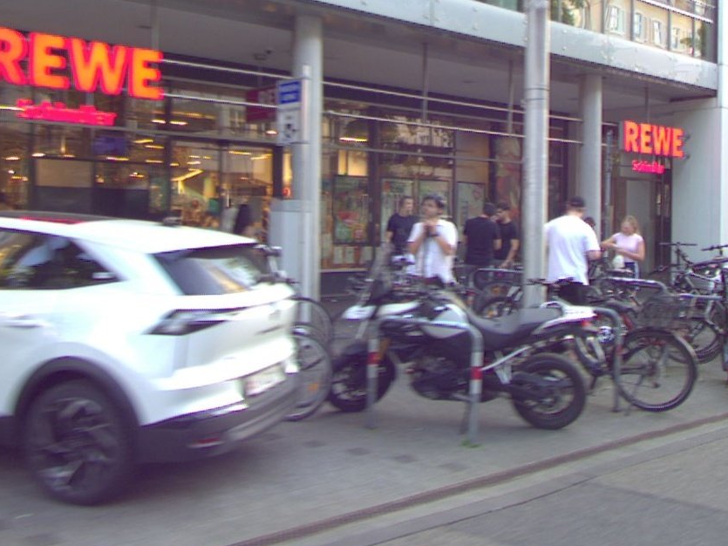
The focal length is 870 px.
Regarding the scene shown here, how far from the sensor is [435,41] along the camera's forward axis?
13.2 m

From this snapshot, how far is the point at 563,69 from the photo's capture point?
50.7ft

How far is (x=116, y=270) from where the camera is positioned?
5.08 metres

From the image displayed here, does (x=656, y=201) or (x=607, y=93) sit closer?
(x=607, y=93)

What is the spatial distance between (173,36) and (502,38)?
16.1 feet

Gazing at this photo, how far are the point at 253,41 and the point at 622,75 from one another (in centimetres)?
724

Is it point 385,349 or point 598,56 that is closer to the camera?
point 385,349

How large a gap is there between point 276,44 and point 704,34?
937 cm

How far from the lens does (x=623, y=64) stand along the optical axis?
15155mm

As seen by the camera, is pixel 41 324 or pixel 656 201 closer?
pixel 41 324

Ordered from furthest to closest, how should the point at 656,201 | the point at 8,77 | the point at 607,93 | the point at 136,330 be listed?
1. the point at 656,201
2. the point at 607,93
3. the point at 8,77
4. the point at 136,330

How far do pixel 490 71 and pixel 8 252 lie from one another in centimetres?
1128

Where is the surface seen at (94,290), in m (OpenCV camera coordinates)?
(-1.57, 0.09, 5.01)

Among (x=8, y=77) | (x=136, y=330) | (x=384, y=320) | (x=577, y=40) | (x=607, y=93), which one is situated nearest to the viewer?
(x=136, y=330)

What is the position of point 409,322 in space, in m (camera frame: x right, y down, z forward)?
(0.35, 0.36, 6.76)

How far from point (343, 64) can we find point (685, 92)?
7.77 meters

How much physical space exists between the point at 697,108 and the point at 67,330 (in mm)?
15750

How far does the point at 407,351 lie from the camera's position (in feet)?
22.7

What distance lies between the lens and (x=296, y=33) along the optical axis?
11.2 metres

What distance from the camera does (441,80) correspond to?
16.0 metres

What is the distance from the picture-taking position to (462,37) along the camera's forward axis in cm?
1266

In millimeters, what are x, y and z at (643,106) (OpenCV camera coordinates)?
(6036, -3455, 18612)

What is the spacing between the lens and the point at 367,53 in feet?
44.2
